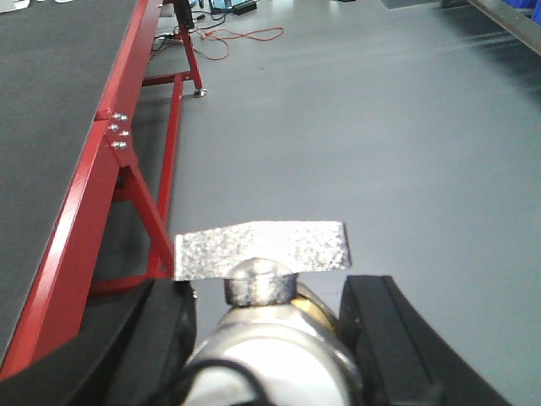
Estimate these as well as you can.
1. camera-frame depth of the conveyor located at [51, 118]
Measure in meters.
about 0.876 m
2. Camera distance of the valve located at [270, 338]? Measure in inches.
about 3.8 in
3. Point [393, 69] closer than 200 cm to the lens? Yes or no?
no
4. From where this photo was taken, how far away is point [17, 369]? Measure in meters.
about 0.521 m
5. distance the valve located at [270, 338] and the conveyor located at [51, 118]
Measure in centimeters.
about 90.4 cm
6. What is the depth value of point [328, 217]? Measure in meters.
about 1.684 m
